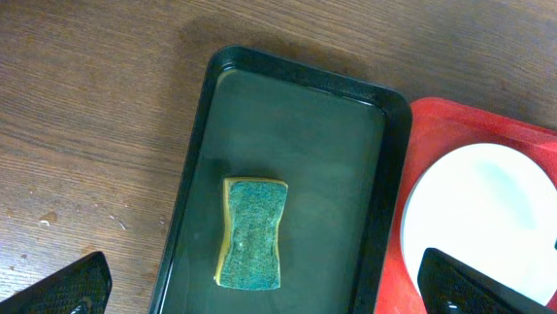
What's the distance from my viewpoint to point [140, 248] (cm)?
=> ~27.8 centimetres
Is point [178, 298] more than 11 centimetres from where the picture was taken?
=> yes
How far away from the viewer does point [84, 68] sit (cm)?
=> ~27.6 centimetres
